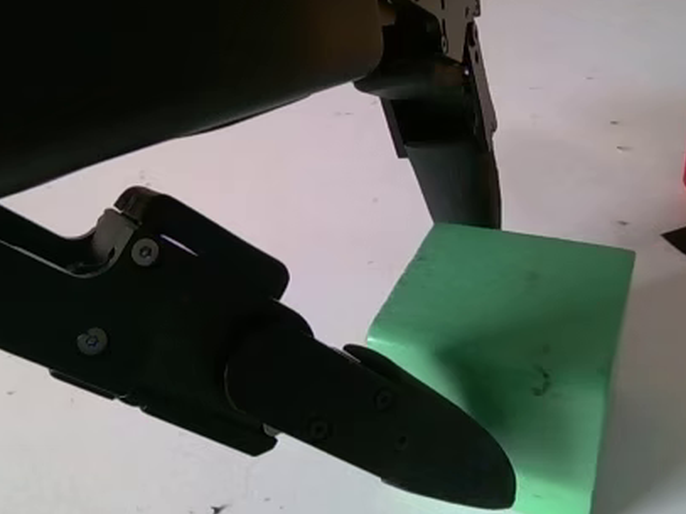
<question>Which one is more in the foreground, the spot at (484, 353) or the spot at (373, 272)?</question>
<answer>The spot at (484, 353).</answer>
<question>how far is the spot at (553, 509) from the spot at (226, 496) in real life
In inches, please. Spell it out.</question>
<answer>Three inches.</answer>
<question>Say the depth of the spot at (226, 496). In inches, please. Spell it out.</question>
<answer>Seven inches.</answer>
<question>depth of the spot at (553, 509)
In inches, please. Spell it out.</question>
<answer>Six inches.</answer>
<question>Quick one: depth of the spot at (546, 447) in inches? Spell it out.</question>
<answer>Six inches.</answer>
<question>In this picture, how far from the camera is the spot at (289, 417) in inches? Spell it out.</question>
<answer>Four inches.</answer>
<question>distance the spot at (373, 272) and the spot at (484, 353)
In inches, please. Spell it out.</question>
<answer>Four inches.</answer>
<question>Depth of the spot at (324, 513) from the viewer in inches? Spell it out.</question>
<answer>Seven inches.</answer>
